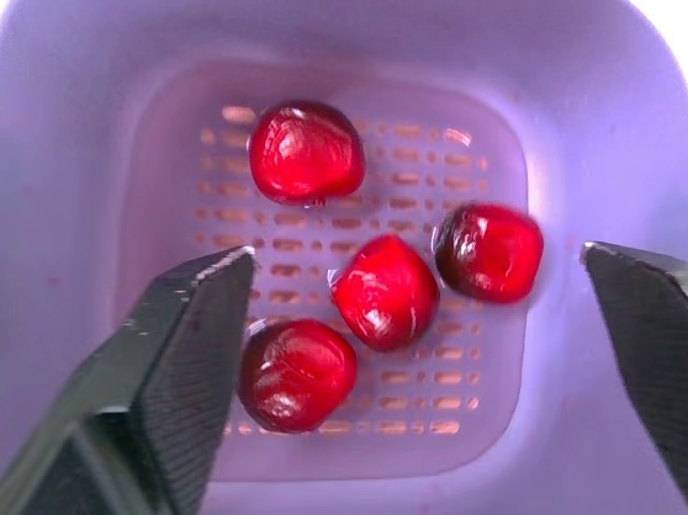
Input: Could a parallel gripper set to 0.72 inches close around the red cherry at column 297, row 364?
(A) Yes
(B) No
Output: (B)
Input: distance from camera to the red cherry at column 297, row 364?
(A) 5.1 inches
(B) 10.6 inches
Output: (A)
